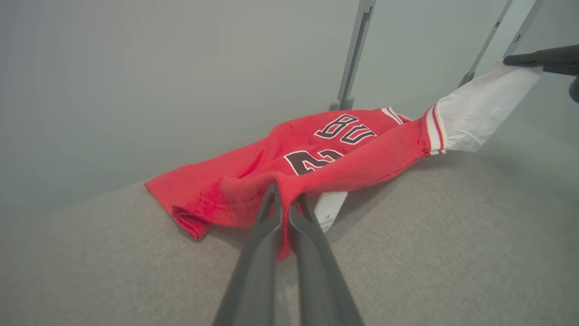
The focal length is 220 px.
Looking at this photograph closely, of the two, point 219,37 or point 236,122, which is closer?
point 219,37

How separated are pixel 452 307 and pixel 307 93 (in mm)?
542

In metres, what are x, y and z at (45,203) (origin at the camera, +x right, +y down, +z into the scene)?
(-0.442, 0.083, 0.391)

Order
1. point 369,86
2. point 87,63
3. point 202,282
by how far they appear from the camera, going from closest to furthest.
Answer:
1. point 202,282
2. point 87,63
3. point 369,86

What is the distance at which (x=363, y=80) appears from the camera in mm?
740

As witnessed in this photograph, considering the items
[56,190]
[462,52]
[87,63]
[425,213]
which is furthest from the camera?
[462,52]

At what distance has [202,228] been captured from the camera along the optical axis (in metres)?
0.22

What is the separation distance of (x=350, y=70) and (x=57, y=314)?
738mm

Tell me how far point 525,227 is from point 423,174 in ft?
0.42

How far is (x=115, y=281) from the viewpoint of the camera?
0.18 m

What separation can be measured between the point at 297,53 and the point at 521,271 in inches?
20.59

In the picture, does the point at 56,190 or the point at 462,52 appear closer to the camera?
the point at 56,190

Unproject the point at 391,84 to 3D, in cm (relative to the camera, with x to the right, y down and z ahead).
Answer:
(39.5, -28.1, 85.3)

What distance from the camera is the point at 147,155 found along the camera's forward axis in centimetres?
45.7

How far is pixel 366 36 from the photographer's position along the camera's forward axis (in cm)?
62.4

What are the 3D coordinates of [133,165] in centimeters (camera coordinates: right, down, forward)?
(-31.2, 1.4, 45.1)

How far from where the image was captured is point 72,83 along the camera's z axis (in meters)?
0.32

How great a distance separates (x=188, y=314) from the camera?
16.5 cm

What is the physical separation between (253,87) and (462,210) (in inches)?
17.28

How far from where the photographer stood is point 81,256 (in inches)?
7.65

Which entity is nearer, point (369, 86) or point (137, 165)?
point (137, 165)

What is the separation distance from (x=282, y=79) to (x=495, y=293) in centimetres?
51.2

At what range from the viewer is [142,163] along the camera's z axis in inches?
18.13
